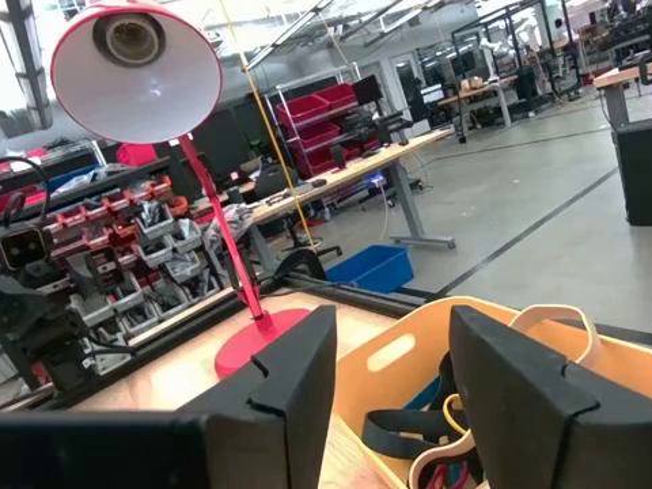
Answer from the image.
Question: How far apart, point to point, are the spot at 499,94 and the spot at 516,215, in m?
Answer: 3.237 m.

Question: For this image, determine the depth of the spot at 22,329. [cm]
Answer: 50.9 cm.

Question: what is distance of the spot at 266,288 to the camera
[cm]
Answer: 81.8 cm.

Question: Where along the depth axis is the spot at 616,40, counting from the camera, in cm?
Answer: 242.1 cm.

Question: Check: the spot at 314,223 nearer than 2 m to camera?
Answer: Nope.

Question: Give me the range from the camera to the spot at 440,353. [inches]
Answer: 14.2 in.

